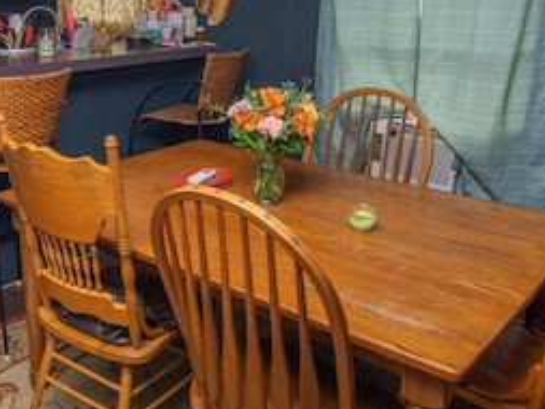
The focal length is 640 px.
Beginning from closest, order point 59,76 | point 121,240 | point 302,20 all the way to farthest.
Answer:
point 121,240 < point 59,76 < point 302,20

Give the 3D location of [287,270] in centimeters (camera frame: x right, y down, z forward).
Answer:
(3, 15, 156)

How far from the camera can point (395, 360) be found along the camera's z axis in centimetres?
133

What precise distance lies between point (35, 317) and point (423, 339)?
1328mm

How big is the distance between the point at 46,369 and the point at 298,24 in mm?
2292

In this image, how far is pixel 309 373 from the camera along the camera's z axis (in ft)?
4.29

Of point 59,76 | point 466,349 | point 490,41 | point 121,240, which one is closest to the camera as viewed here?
point 466,349

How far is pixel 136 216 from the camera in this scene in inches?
71.7

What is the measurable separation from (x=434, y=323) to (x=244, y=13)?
2.65m

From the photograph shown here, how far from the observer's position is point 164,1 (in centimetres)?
383

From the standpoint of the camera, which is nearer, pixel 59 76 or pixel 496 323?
pixel 496 323

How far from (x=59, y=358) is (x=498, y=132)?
2.07 metres

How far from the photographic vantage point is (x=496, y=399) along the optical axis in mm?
1692

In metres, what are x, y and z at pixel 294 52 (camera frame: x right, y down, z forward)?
(0.10, -0.84, 3.54)

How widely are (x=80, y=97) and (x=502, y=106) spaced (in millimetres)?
1961

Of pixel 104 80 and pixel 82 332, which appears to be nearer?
pixel 82 332

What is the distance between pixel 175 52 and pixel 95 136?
2.10 feet

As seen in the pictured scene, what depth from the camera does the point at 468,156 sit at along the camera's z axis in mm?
3043

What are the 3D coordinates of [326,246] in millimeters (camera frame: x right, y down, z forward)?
(128, 103, 1736)

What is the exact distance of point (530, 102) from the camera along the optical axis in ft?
9.43

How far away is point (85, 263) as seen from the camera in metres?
1.70

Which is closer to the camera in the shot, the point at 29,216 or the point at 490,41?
the point at 29,216

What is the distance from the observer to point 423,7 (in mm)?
3015
